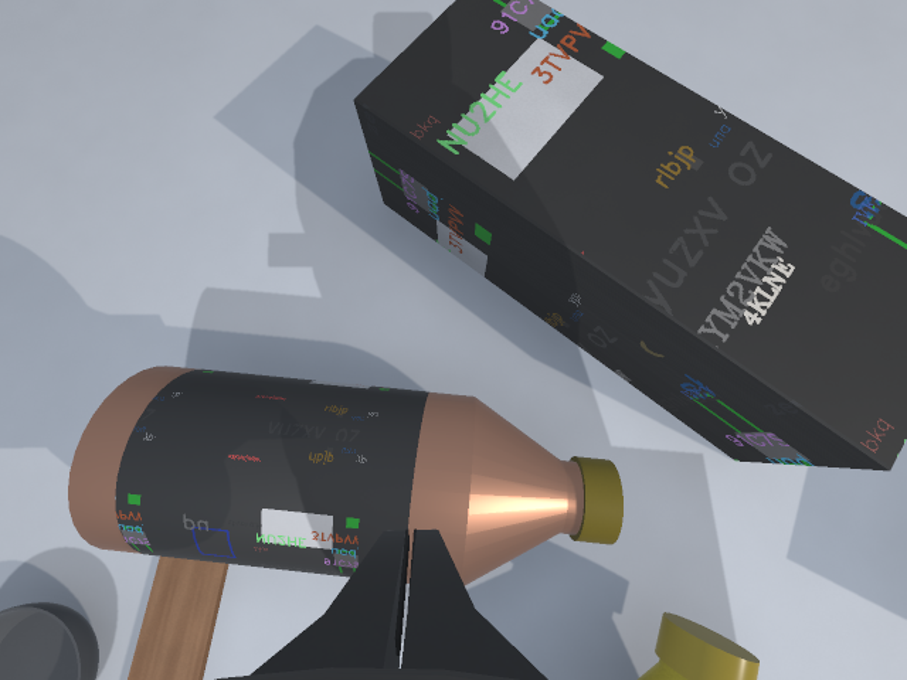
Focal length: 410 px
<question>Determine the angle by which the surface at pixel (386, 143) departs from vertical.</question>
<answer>0 degrees</answer>
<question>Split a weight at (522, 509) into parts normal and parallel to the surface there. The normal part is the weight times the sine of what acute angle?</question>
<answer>58 degrees</answer>
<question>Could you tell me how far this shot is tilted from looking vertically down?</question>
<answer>14 degrees</answer>
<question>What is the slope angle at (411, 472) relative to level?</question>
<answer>8 degrees</answer>
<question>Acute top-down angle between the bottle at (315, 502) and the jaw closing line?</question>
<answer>7 degrees</answer>
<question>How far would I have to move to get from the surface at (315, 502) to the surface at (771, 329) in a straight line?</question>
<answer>15.4 centimetres</answer>
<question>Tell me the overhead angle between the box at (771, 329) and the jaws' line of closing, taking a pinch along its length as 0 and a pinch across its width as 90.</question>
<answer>40 degrees</answer>
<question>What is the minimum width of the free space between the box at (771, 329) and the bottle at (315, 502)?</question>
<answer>4.3 centimetres</answer>
